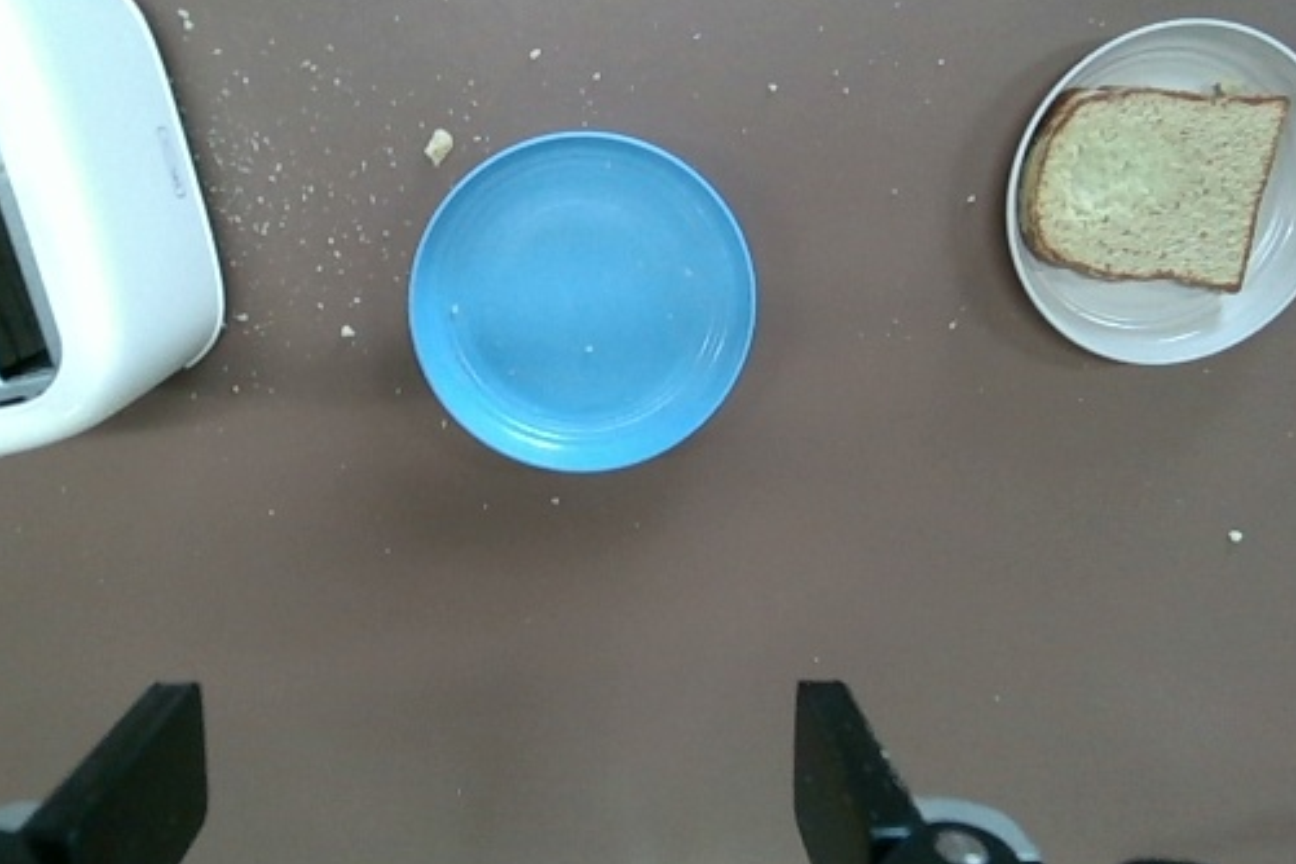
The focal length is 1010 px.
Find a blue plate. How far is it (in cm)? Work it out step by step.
Location: (585, 272)
Endpoints: (410, 302), (754, 302)
Size in pixels = 754 - 410 = 344 px
True size ≈ 19.6 cm
Distance = focal length × true size / size in pixels = 1010 × 19.6 / 344 = 57.5 cm
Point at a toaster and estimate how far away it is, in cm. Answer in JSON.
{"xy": [3, 78], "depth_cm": 40.2}
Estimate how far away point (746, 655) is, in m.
0.646
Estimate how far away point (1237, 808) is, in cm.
68.2
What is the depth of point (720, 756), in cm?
66.1
